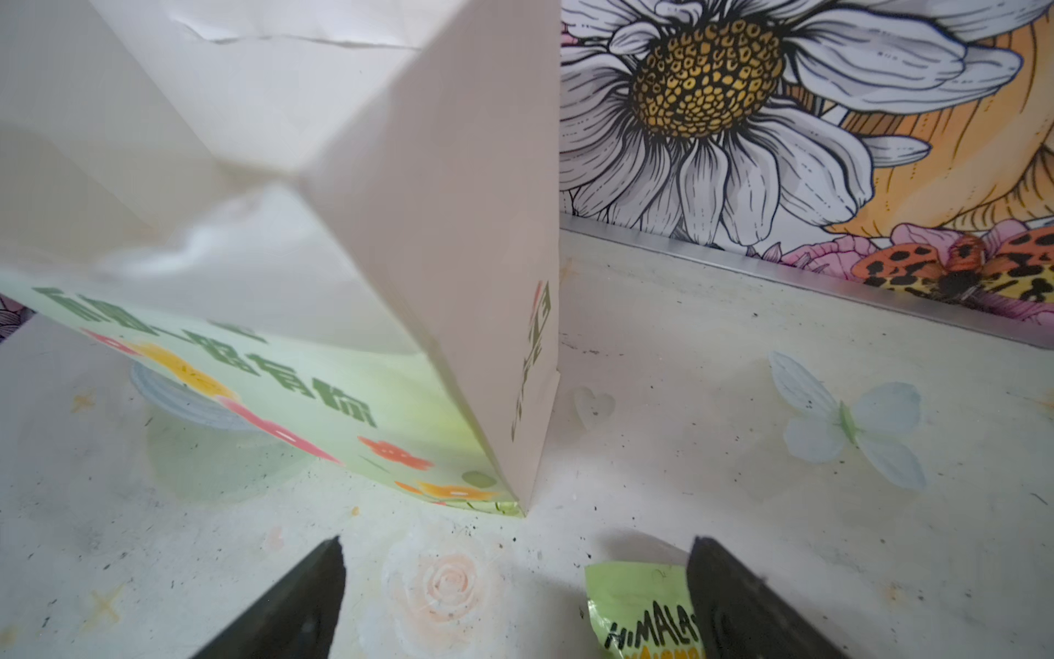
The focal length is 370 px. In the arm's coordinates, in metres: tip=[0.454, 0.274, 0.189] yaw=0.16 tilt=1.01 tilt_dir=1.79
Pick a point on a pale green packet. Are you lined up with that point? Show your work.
Pale green packet: at (633, 610)
Going straight down, the gripper lands at: (539, 576)
Error right in the picture ≈ 0.054 m
Error up in the picture ≈ -0.017 m
Picture right, in the arm's axes = (cos(yaw), sin(yaw)) = (cos(0.16), sin(0.16)) = (0.987, 0.159)
Picture up, in the arm's axes = (-sin(yaw), cos(yaw)) = (-0.159, 0.987)
Move = error right × picture right + error up × picture up = 0.054 × (0.987, 0.159) + (-0.017) × (-0.159, 0.987) = (0.056, -0.008) m
Target = tip + move = (0.454, 0.274) + (0.056, -0.008) = (0.510, 0.266) m
Distance to move = √(0.056² + (-0.008)²) = 0.057 m
Lined up (within 0.02 m)? 0.057 ≥ 0.02, so no
